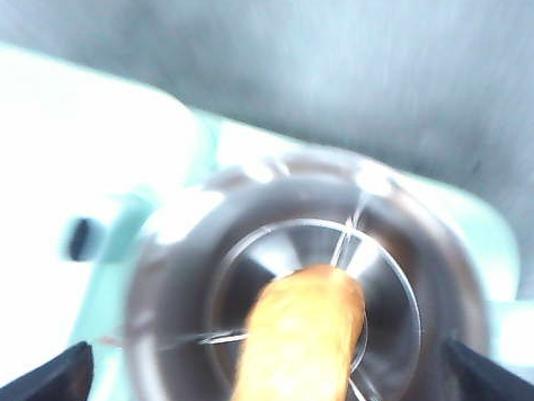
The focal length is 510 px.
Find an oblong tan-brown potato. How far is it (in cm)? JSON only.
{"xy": [305, 320], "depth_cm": 20.1}
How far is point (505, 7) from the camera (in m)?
0.33
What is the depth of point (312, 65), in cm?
35.4
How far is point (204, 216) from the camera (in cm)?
20.5
